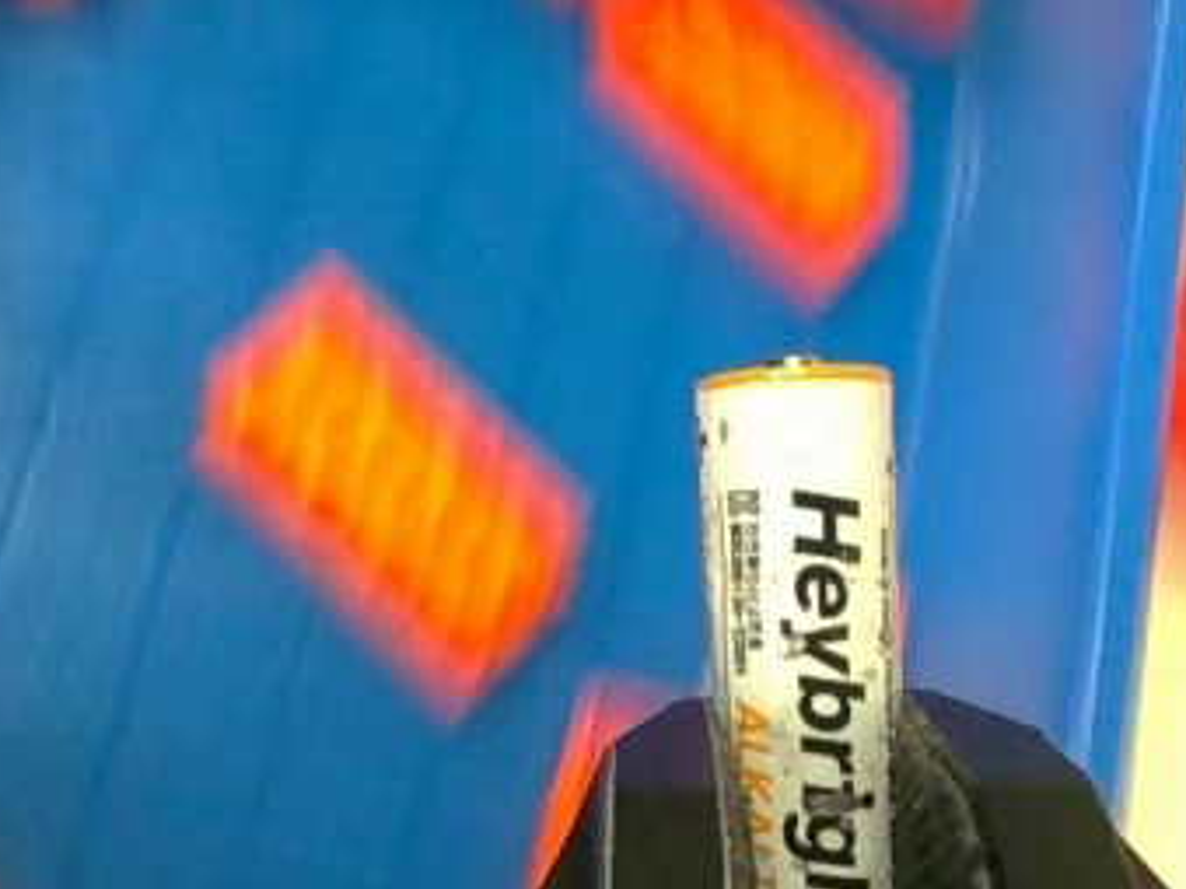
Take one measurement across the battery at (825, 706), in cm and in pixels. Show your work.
True size ≈ 1.2 cm
Endpoints: (716, 711), (895, 704)
Apparent size = √((895 − 716)² + (711 − 704)²) = 179 px
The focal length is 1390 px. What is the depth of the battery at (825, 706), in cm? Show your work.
Depth = focal length × true size ÷ apparent size = 1390 × 1.2 ÷ 179 = 9.3 cm
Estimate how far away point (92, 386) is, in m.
0.21
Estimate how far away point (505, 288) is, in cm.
24.0
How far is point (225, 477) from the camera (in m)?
0.21
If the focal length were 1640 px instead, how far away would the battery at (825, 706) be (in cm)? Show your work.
Depth = focal length × true size ÷ apparent size = 1640 × 1.2 ÷ 179 = 11.0 cm
